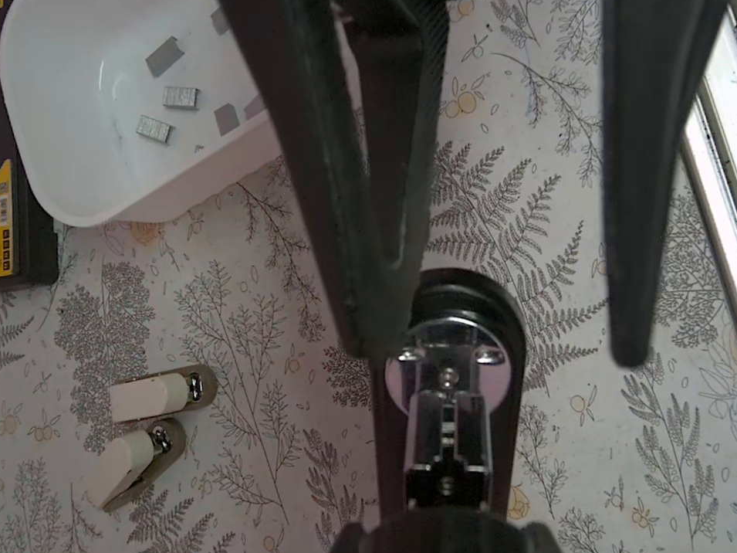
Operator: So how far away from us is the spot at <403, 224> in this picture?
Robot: about 3.6 inches
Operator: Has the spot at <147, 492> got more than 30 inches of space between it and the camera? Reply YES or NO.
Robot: NO
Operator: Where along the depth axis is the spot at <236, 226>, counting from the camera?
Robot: about 14.8 inches
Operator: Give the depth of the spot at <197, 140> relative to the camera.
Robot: about 15.2 inches
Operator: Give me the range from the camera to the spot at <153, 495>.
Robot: about 15.5 inches
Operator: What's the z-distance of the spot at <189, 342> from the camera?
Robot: about 15.2 inches
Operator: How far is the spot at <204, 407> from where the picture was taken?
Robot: about 15.0 inches
